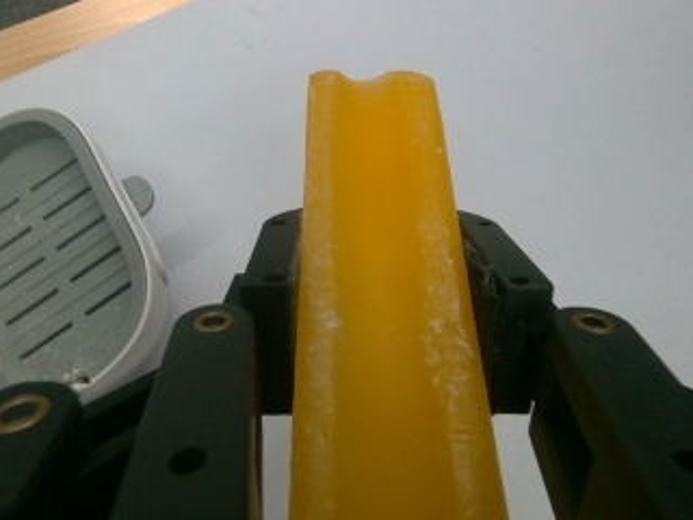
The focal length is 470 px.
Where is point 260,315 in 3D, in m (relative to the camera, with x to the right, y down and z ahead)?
(-0.015, 0.010, 0.084)

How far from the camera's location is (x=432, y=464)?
69mm

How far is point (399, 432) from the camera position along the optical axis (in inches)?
2.83

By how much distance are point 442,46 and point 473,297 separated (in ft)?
0.831

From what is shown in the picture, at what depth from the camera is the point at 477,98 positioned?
0.282 meters

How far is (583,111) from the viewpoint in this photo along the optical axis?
0.928ft

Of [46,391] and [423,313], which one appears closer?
[46,391]

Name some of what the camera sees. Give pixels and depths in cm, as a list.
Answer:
- grey slotted dish (22, 254): 19.7 cm
- orange bar (380, 315): 8.2 cm

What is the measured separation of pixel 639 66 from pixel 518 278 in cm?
29.7

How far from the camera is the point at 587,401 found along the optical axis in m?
0.063

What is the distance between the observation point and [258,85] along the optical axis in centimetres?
27.8

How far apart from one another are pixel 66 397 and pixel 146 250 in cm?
12.5

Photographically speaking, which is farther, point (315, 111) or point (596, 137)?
point (596, 137)

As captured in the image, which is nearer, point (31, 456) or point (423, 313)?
point (31, 456)

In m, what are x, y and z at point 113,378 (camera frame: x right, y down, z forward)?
(-0.084, 0.043, 0.168)

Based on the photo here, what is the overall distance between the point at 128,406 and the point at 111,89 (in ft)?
0.825

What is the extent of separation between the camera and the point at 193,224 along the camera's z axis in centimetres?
24.1

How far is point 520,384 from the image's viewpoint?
86 mm
